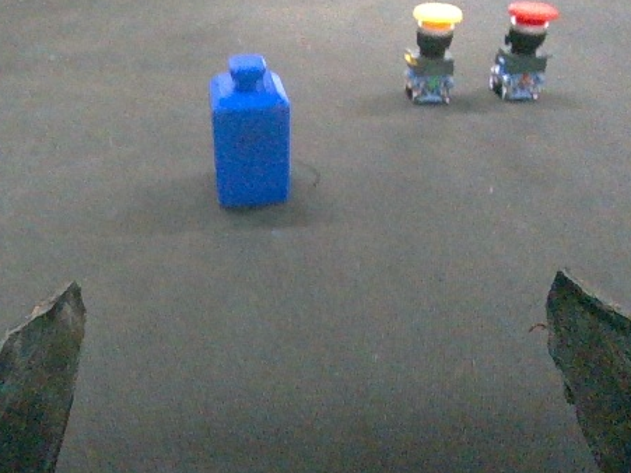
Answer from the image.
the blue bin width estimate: 5 centimeters
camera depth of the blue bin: 34 centimeters
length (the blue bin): 10 centimeters
